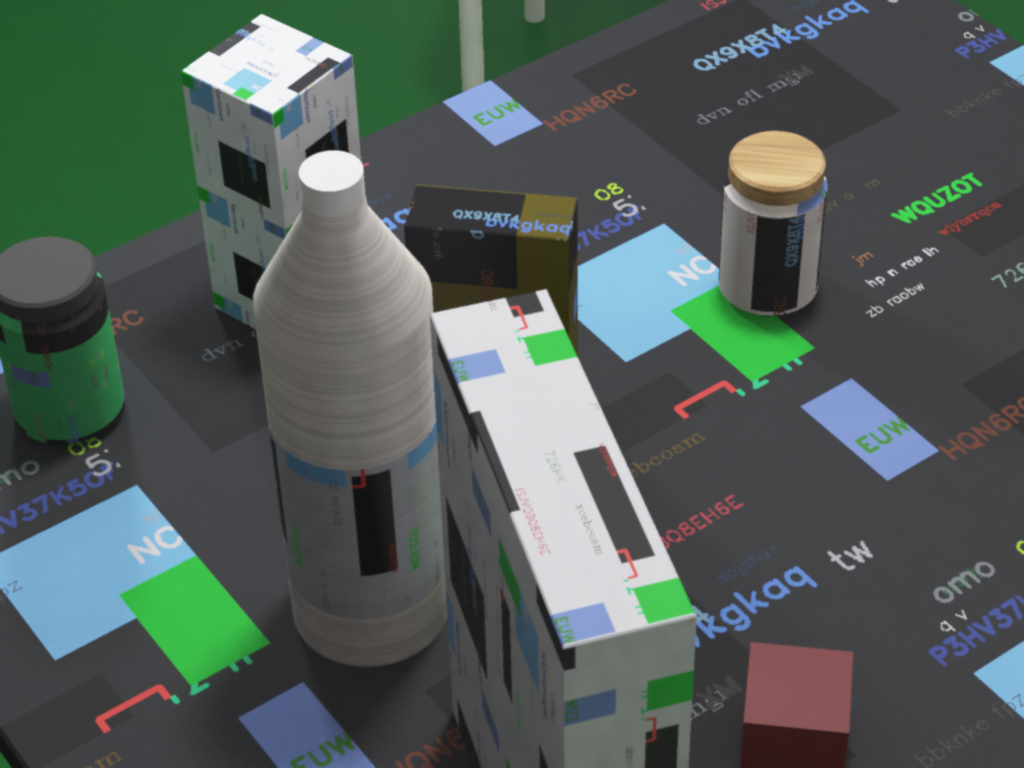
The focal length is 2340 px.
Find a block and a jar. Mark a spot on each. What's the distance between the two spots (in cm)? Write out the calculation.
Block: pixel (796, 707), depth ≈ 118.8 cm
Jar: pixel (58, 342), depth ≈ 134.4 cm
Difference in the image plane ≈ 44.6 cm
Depth difference = 134.4 - 118.8 = 15.6 cm
Total distance = √(difference in the image plane² + depth difference²) = √(44.6² + 15.6²) = 47.2 cm
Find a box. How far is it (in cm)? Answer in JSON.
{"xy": [550, 558], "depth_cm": 94.8}
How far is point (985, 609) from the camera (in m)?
1.301
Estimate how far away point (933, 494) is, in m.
1.365
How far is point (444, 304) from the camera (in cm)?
132.8
